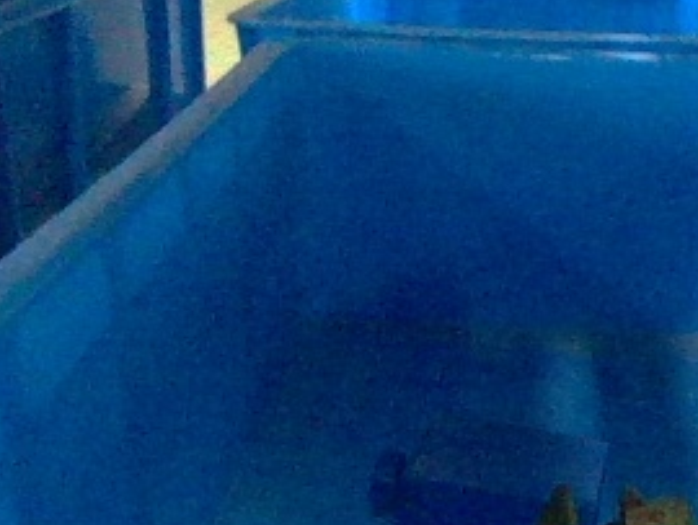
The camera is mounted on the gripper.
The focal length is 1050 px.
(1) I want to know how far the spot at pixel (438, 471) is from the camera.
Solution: 371 mm
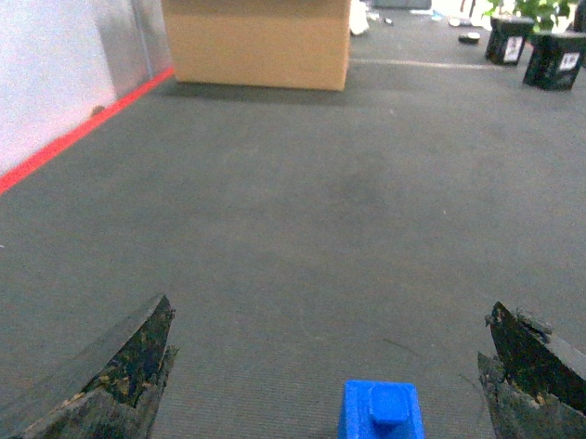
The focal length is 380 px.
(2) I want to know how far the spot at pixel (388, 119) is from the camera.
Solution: 833 mm
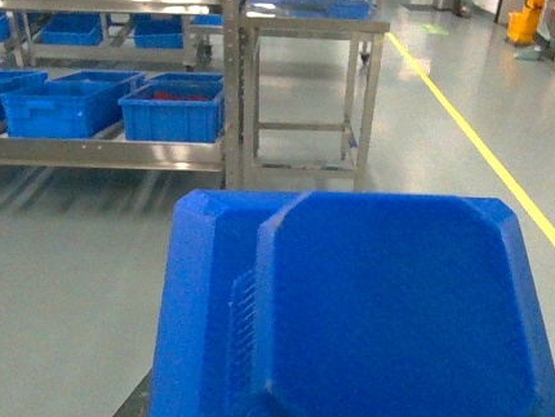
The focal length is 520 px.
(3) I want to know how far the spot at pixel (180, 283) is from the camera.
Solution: 66 mm
